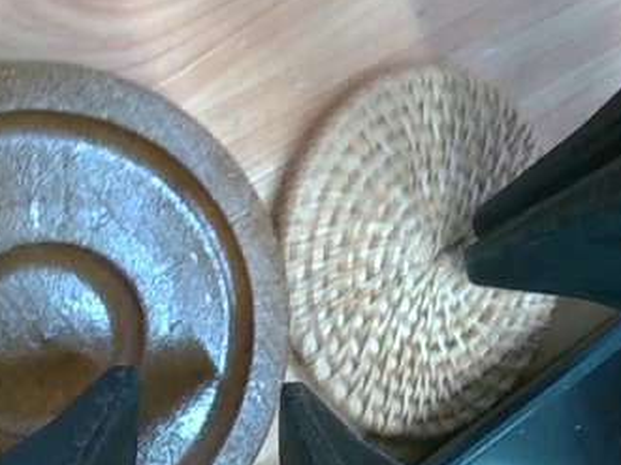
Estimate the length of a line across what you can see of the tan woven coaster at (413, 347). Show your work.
Physical span ~ 9.8 cm
Edges: (394, 71), (435, 436)
Span in the image = sqrt((435 - 394)**2 + (436 - 71)**2) = 367 px
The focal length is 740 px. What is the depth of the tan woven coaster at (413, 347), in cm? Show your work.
Depth = focal length * physical span / span in the image = 740 * 9.8 / 367 = 19.8 cm
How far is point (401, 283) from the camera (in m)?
0.195
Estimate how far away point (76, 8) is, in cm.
15.0
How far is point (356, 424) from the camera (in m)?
0.194
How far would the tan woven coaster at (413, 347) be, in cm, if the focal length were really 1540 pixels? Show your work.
Depth = focal length * physical span / span in the image = 1540 * 9.8 / 367 = 41.1 cm
